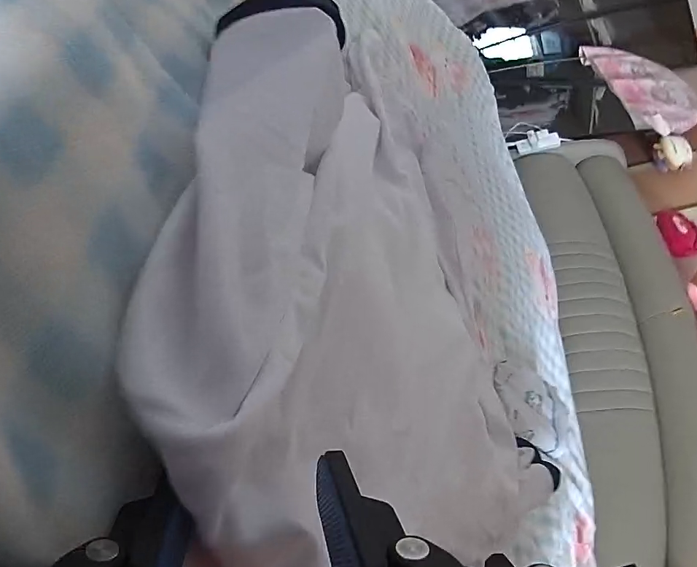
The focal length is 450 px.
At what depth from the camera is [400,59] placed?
1.918ft

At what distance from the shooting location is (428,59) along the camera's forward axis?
2.744 ft

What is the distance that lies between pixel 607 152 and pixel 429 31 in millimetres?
1030

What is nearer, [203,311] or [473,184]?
[203,311]

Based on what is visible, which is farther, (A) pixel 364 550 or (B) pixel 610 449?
(B) pixel 610 449

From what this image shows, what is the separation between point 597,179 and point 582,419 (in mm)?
932

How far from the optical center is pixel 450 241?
46.4cm

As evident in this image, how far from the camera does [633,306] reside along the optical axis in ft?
3.75

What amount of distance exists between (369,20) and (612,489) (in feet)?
3.40

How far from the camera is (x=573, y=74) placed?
196.4cm

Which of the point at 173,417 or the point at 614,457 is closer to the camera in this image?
the point at 173,417

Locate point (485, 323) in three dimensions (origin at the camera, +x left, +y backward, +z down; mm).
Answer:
(-177, -554, 46)

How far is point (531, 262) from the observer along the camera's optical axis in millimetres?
892

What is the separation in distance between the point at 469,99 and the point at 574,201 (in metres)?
0.61

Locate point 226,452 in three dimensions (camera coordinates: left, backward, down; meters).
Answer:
(0.025, -0.086, 0.035)

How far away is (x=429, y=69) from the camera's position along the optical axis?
81.5 centimetres

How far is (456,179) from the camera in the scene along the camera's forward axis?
2.129 feet

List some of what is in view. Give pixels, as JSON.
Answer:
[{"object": "white garment", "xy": [321, 302]}]
